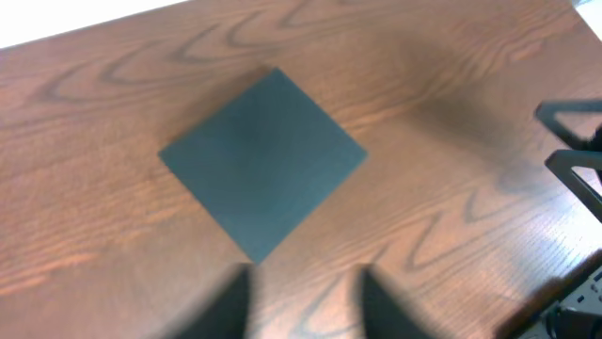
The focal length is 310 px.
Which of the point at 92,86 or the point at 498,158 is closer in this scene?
the point at 92,86

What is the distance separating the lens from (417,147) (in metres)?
0.53

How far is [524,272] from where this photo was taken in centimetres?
50.3

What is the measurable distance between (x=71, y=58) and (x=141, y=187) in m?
0.24

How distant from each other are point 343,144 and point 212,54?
28.5cm

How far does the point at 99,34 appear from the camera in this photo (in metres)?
0.49

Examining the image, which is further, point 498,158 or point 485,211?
point 498,158

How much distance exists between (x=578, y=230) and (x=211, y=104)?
2.236ft

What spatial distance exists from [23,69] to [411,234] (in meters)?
0.65

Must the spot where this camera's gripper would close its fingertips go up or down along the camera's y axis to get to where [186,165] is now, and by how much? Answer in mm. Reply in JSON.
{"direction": "up", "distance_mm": 40}

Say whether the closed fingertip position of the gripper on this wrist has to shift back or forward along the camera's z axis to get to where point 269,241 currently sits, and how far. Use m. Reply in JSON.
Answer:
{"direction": "forward", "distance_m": 0.264}

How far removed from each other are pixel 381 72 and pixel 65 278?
58.1 centimetres

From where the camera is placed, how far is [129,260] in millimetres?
407

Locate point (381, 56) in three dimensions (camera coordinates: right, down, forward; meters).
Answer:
(0.146, -0.214, 0.576)

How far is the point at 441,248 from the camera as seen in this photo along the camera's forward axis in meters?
0.49

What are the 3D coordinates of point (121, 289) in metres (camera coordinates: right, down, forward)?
(-0.239, 0.156, 0.396)

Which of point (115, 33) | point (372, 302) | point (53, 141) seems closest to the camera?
point (372, 302)

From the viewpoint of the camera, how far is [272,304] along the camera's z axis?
0.42m

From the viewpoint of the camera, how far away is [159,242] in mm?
420

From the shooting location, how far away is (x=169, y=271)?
0.41 metres

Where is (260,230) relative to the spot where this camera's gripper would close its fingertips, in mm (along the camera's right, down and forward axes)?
(-51, 37, 266)

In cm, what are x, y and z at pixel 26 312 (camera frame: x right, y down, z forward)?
(-34.0, 17.4, 37.2)

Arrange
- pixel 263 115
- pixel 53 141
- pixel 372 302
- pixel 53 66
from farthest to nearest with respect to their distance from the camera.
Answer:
pixel 53 66
pixel 53 141
pixel 263 115
pixel 372 302

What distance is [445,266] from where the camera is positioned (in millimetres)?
482

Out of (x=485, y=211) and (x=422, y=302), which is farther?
(x=485, y=211)

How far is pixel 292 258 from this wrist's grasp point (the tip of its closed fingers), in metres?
0.36

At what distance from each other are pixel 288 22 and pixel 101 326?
0.55m
